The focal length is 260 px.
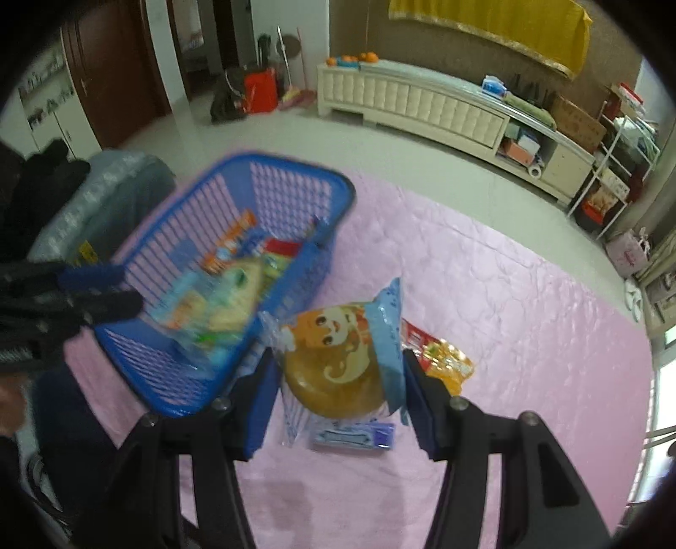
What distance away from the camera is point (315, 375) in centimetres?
10.1

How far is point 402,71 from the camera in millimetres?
976

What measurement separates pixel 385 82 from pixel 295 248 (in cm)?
132.2

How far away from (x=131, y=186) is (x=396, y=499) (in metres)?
0.86

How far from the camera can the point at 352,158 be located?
117.6 cm

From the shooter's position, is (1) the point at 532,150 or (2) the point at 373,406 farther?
(1) the point at 532,150

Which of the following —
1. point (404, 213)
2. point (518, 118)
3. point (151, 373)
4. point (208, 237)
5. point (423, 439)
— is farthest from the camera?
point (518, 118)

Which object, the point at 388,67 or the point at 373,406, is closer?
the point at 373,406

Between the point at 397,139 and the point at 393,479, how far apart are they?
151.7 centimetres

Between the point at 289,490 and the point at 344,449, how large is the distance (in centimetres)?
7.7

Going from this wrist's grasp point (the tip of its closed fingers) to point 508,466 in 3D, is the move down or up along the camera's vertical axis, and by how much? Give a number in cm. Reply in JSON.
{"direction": "down", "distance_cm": 2.0}

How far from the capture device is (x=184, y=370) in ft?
0.80

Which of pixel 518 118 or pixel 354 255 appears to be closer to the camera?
pixel 354 255

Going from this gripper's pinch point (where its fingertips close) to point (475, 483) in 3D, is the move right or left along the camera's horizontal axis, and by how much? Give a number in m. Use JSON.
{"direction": "right", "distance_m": 0.032}

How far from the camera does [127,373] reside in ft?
0.47

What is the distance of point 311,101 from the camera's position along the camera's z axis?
1.58 metres

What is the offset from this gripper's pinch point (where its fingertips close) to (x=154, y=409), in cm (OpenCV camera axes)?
(-13.0, 5.0, 0.2)

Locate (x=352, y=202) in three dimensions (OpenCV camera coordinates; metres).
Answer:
(0.013, -0.078, 0.230)

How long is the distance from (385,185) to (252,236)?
243 millimetres

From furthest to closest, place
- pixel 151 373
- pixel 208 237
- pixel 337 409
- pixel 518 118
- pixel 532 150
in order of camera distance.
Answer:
pixel 532 150, pixel 518 118, pixel 208 237, pixel 151 373, pixel 337 409

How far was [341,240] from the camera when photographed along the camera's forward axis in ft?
1.18

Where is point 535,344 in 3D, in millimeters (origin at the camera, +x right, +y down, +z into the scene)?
(277, 82, 281)

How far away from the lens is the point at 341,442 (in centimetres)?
22.0

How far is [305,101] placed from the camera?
157.8cm

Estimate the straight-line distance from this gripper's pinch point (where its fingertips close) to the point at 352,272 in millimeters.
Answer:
214

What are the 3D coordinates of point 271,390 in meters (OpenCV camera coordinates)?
(-0.028, 0.043, 0.099)

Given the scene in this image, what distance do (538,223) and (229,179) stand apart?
1371mm
